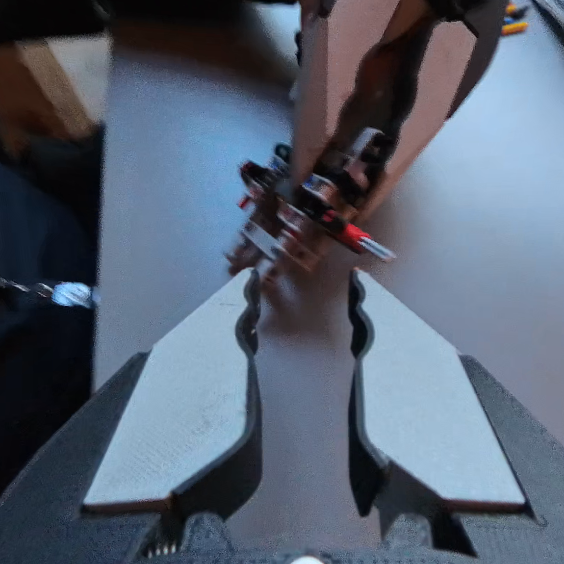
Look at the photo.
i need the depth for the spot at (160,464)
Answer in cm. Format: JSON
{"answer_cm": 6.8}

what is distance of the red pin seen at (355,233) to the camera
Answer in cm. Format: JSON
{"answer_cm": 15.6}

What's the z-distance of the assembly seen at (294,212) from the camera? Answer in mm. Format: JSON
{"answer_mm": 169}

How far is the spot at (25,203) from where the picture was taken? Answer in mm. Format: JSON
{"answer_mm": 277}

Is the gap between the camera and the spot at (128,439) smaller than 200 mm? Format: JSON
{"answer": true}

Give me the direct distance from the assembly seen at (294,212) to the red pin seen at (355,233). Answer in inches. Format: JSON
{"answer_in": 1.1}

